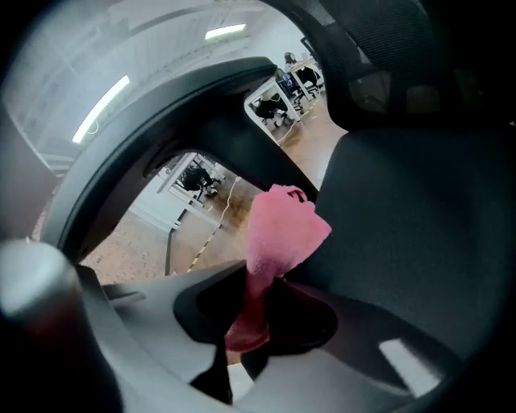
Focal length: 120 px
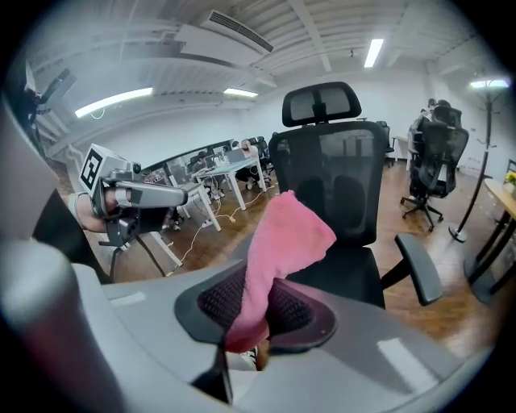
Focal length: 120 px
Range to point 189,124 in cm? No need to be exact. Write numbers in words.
two hundred sixty-two centimetres

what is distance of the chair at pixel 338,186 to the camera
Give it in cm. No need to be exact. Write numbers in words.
thirty-nine centimetres

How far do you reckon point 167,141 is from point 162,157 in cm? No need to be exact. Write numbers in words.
thirty-nine centimetres

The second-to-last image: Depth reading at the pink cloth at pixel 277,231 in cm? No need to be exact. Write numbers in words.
eleven centimetres

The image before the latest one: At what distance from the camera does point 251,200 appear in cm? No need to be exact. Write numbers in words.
one hundred eighteen centimetres

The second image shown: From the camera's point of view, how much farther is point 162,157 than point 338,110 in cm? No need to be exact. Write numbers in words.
two hundred centimetres

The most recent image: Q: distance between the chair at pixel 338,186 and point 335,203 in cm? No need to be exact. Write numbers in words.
seven centimetres

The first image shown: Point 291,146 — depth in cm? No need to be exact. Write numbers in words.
one hundred thirty-four centimetres

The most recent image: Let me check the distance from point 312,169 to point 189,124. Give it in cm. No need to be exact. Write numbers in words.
three hundred sixty centimetres

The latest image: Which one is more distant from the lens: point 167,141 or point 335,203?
point 167,141

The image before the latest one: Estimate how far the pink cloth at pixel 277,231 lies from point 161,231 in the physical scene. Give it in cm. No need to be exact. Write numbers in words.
three hundred twenty-nine centimetres

